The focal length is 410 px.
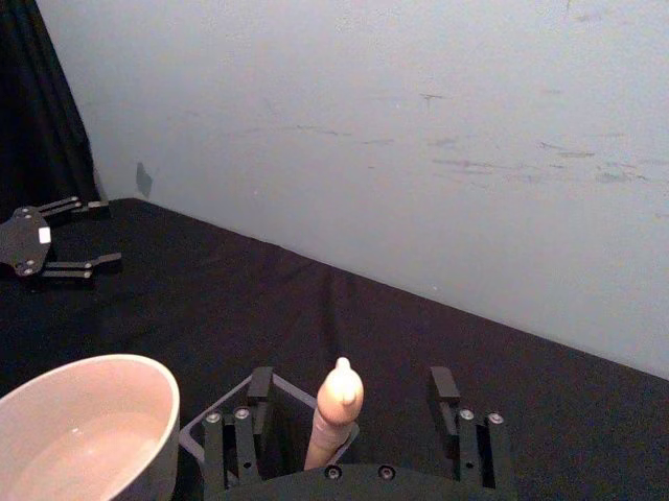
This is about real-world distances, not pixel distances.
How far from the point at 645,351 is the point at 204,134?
598 millimetres

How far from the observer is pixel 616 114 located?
0.979ft

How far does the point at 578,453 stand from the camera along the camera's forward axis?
0.291 metres

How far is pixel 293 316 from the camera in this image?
0.454 meters

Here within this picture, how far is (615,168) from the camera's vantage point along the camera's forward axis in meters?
0.312

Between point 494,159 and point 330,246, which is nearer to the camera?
point 494,159

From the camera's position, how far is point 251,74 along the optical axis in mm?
511

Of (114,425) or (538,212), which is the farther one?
(538,212)

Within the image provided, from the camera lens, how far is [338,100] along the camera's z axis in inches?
17.56

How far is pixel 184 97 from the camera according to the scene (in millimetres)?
614

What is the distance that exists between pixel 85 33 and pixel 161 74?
225mm

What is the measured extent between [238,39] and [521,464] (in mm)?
524

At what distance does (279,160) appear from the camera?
21.28 inches

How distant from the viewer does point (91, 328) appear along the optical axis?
45.7 cm

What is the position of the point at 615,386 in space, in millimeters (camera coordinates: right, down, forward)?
(234, 113, 338)

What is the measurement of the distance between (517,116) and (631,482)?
27.9 cm

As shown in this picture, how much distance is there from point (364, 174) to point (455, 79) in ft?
0.466

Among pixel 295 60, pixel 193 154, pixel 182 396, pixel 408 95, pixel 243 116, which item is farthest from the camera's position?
pixel 193 154

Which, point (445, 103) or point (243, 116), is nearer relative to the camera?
point (445, 103)

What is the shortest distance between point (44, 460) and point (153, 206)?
0.580 metres

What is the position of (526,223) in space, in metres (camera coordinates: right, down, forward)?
(0.176, -0.025, 0.372)

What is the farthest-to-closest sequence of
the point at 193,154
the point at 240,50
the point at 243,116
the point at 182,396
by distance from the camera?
1. the point at 193,154
2. the point at 243,116
3. the point at 240,50
4. the point at 182,396

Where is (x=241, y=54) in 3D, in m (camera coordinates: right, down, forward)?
(-0.112, -0.244, 0.507)
